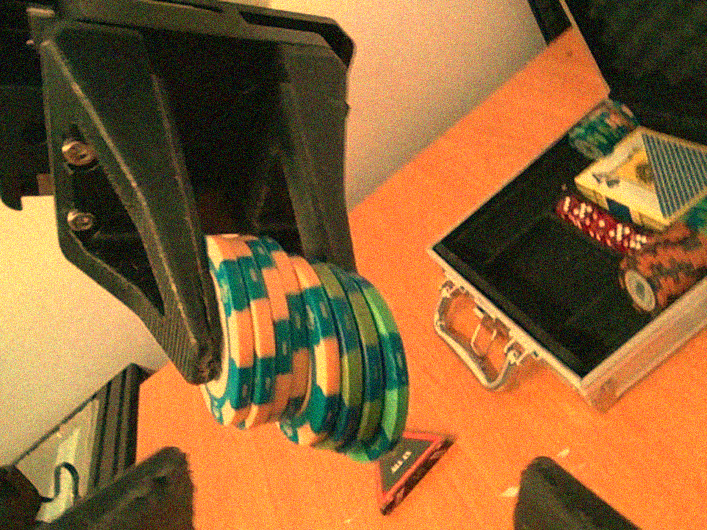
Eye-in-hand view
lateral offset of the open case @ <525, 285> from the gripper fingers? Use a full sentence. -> The side-to-side move that centers the gripper on the open case @ <525, 285> is 12.6 centimetres to the right.
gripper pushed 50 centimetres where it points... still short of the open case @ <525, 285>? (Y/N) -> N
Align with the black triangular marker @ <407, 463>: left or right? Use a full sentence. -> In the photo, the black triangular marker @ <407, 463> is found to the right of the gripper.
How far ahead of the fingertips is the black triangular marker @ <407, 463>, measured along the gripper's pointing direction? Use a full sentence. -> The remaining forward travel before the fingers are even with the black triangular marker @ <407, 463> is 20.1 centimetres.
